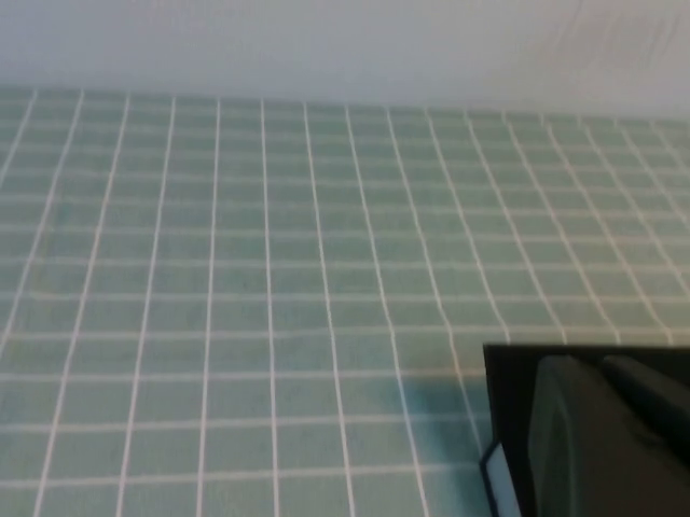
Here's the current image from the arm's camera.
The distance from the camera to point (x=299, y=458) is 44.4 cm.
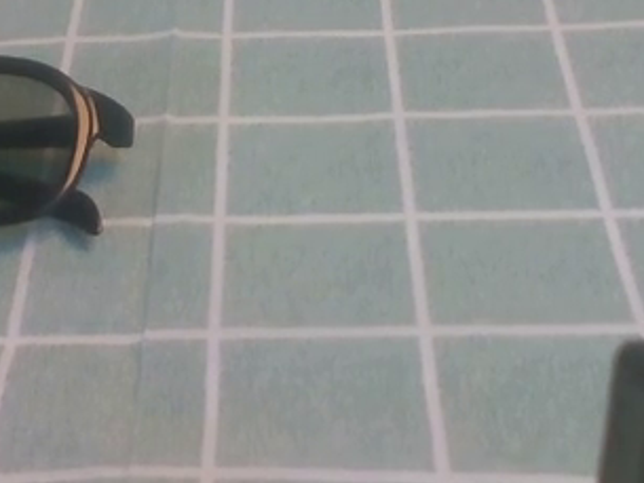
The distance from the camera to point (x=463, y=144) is 37.9 cm.
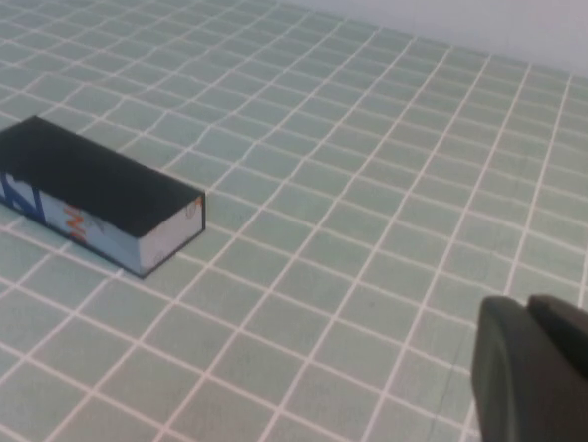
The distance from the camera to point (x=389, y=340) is 42.0 cm.
